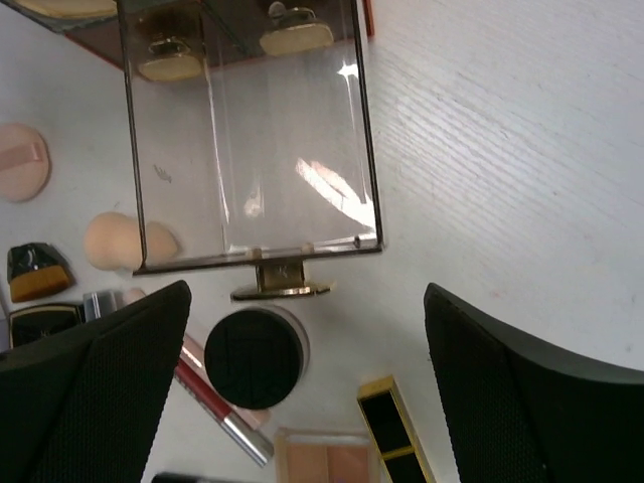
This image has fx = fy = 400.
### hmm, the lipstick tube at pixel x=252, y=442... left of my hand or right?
Left.

